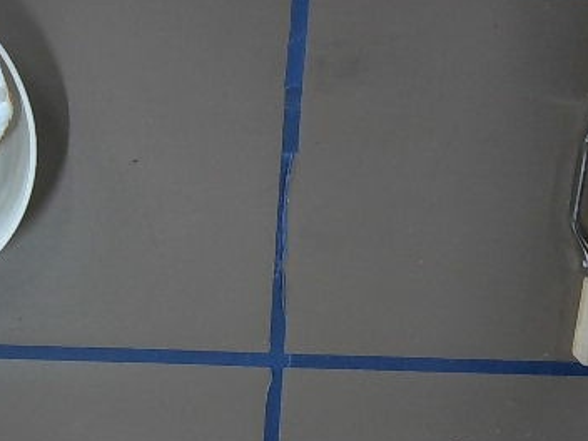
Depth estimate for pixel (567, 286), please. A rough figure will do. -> 0.50 metres
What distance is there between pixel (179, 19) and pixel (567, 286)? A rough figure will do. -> 0.29 metres
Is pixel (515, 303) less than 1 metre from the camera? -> yep
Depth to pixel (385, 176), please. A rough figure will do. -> 0.47 metres
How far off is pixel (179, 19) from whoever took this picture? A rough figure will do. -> 0.44 metres
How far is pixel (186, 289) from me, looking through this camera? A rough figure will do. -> 0.48 metres
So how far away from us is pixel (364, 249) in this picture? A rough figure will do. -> 0.48 metres
